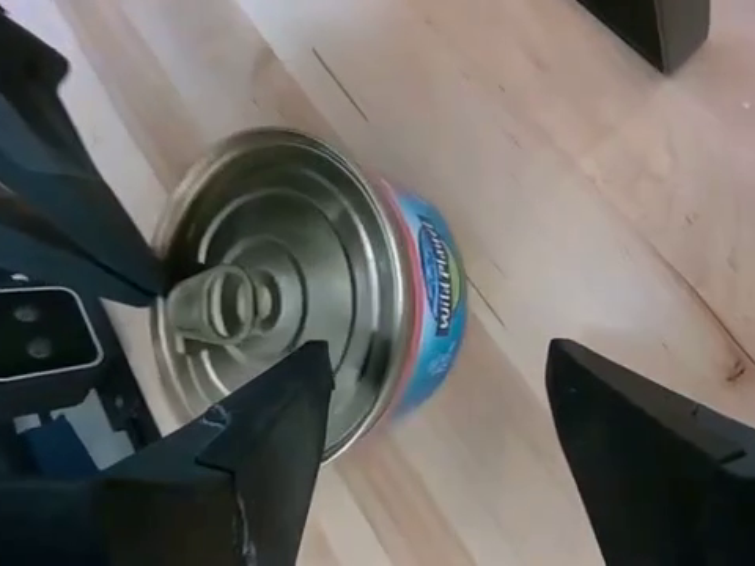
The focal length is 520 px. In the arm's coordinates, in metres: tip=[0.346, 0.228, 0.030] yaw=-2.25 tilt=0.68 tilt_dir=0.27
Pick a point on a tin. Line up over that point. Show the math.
Tin: at (338, 246)
Where the gripper would land: (509, 351)
Offset right in the image ≈ -0.022 m
Offset up in the image ≈ 0.026 m
Image right, in the arm's axes = (cos(yaw), sin(yaw)) = (cos(-2.25), sin(-2.25)) = (-0.628, -0.778)
Image up, in the arm's axes = (-sin(yaw), cos(yaw)) = (0.778, -0.628)
Move = offset right × image right + offset up × image up = -0.022 × (-0.628, -0.778) + 0.026 × (0.778, -0.628) = (0.034, 0.001) m
New position = tip + move = (0.346, 0.228) + (0.034, 0.001) = (0.380, 0.229) m
Length of the move = √(0.034² + 0.001²) = 0.034 m
Lined up to begin with (within 0.02 m)? 0.034 ≥ 0.02, so no
